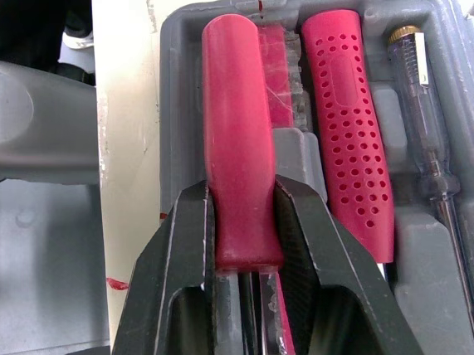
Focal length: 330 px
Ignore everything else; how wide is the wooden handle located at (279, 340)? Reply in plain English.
I don't see any wooden handle in this image.
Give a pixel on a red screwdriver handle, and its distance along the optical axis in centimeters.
(232, 111), 9.5 cm
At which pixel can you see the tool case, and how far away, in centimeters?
(179, 94), 13.3 cm
